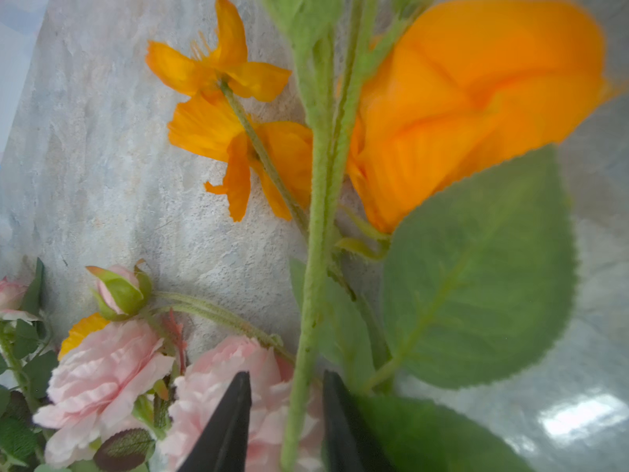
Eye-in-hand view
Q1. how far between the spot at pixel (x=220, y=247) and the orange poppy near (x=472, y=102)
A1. 12.8 centimetres.

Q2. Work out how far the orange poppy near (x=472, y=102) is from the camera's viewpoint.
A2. 6.6 centimetres.

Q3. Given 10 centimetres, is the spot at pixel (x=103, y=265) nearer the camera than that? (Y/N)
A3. N.

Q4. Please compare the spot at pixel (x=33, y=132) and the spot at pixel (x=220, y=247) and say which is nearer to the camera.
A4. The spot at pixel (x=220, y=247).

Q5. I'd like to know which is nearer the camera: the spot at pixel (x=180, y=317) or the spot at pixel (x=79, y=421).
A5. The spot at pixel (x=79, y=421).

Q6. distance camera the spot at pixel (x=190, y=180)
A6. 15.4 centimetres.

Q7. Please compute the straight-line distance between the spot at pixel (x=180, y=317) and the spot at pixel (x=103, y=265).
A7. 8.9 centimetres.

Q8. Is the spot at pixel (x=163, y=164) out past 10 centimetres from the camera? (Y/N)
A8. Y.

